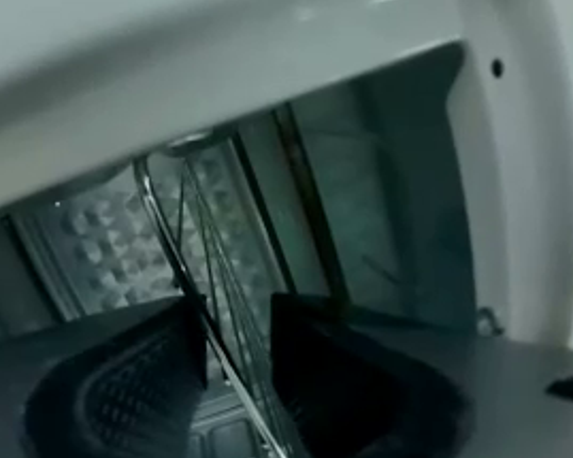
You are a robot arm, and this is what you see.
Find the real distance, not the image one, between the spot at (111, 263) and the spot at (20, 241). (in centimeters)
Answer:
8.7 centimeters
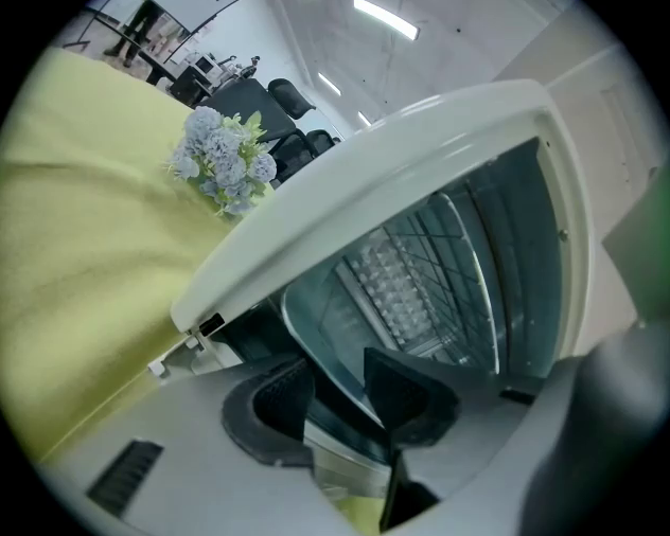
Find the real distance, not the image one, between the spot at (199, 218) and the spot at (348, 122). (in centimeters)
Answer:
556.1 centimeters
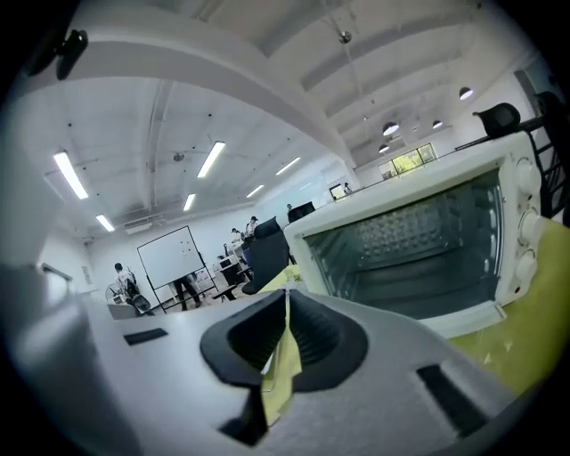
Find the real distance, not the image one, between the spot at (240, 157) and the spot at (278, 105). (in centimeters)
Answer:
330.8 centimeters
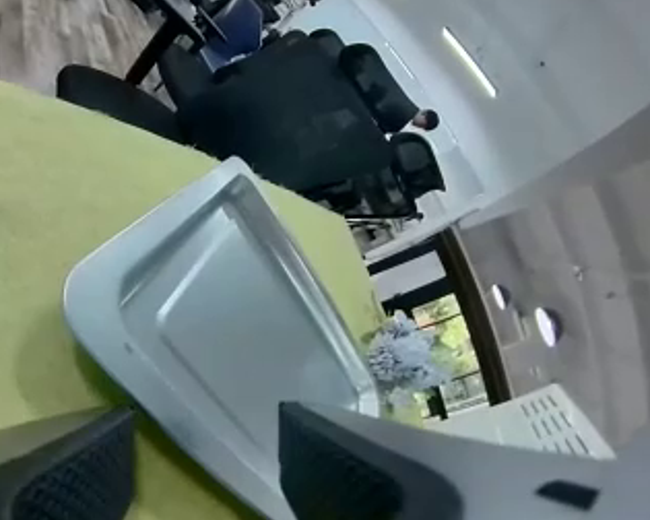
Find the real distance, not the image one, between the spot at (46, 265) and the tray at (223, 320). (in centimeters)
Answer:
11.0 centimeters
